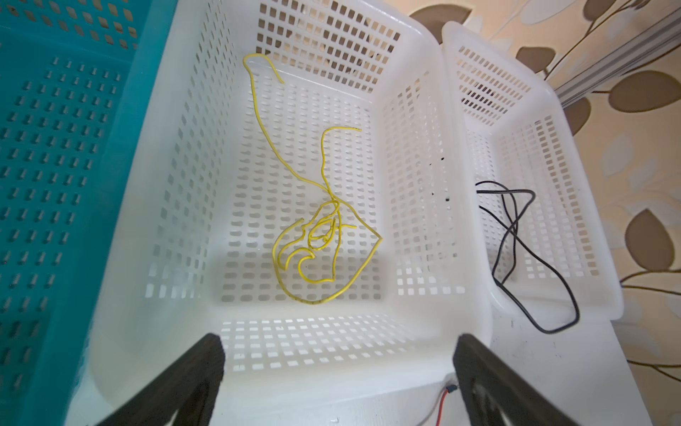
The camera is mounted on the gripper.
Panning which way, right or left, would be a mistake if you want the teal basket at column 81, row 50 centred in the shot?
Right
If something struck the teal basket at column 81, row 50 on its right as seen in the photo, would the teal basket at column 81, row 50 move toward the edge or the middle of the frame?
The edge
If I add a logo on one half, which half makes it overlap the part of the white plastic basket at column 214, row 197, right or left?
Left
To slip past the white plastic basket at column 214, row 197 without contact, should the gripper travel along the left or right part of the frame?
Right
